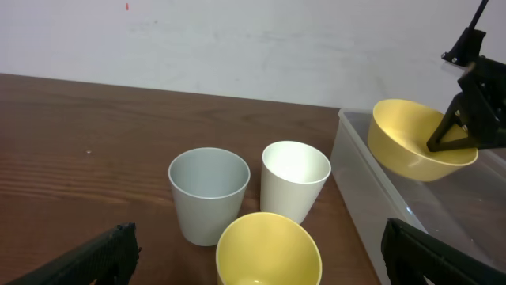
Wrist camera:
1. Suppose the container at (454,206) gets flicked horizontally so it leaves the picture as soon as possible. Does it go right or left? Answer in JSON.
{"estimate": "right"}
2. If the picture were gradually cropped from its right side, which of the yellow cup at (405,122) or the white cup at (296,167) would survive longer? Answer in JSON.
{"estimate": "the white cup"}
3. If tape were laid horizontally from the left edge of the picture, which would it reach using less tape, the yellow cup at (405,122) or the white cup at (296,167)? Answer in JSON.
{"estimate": "the white cup"}
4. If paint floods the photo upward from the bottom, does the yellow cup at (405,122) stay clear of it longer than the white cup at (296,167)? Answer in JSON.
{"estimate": "yes"}
